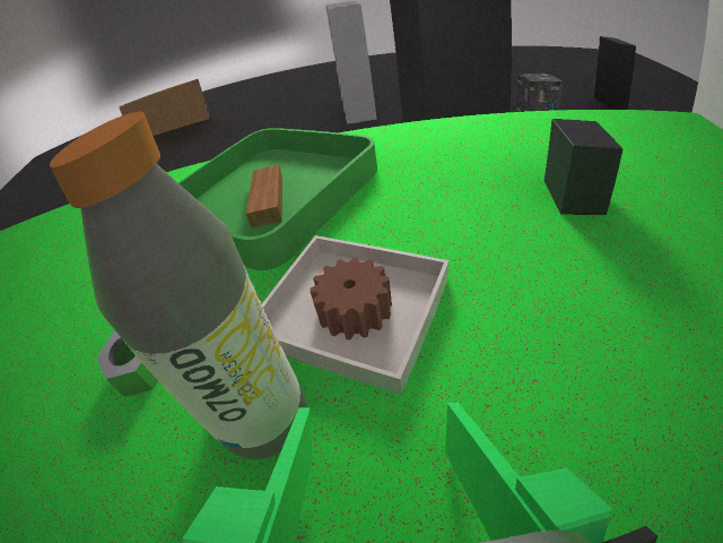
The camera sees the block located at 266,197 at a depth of 306 millimeters.
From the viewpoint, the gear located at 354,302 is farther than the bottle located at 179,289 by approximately 103 millimeters.
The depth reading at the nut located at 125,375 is 185 millimeters.
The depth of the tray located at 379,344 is 204 millimeters.
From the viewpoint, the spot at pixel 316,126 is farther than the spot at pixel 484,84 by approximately 1213 millimeters.
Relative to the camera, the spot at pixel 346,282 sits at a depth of 213 millimeters.
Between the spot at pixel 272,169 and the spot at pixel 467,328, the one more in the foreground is the spot at pixel 467,328.
